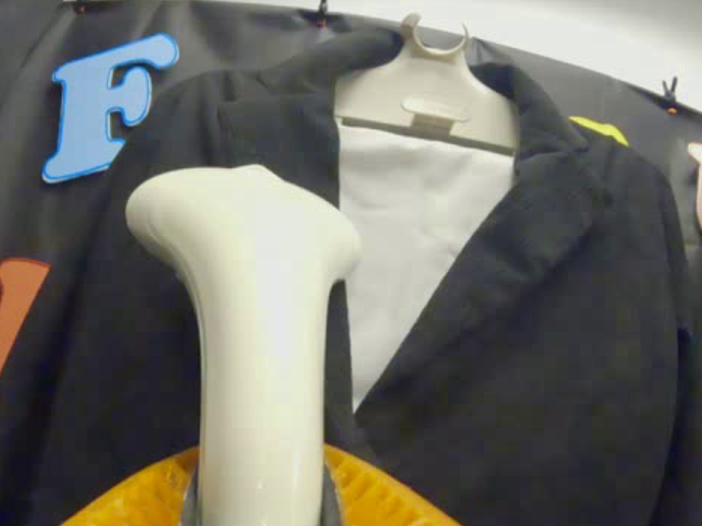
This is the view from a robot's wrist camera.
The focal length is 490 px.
### Would the garment steamer at [256, 412] be farther from the viewpoint than the plain white panel at [420, 235]?
nope

### Which of point [86, 148] or point [439, 462] is the shorter distance from the camera?
point [439, 462]

### Work out whether point [373, 317] or point [305, 346] is the more distant one.
point [373, 317]

